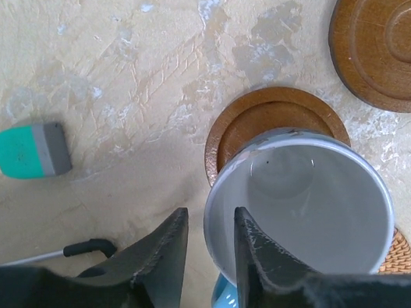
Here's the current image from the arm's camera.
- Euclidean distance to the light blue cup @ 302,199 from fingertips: 9.5 centimetres
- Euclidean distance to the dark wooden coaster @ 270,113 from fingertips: 10.4 centimetres
